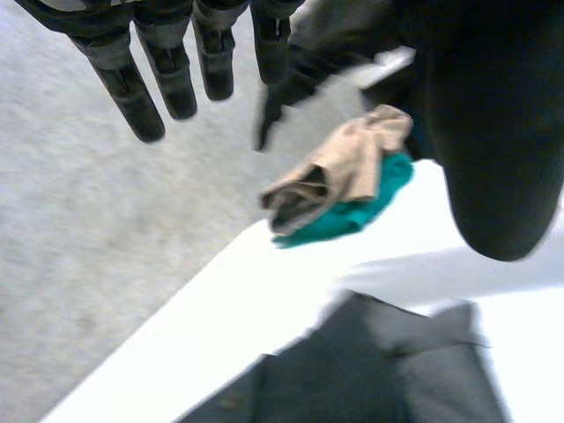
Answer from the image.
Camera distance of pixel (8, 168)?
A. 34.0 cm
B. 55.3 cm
B
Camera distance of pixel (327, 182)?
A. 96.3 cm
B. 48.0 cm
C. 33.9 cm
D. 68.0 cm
B
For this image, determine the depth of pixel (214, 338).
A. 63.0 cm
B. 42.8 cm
B
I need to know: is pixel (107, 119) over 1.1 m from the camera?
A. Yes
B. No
B
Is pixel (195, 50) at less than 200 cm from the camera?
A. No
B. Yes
B
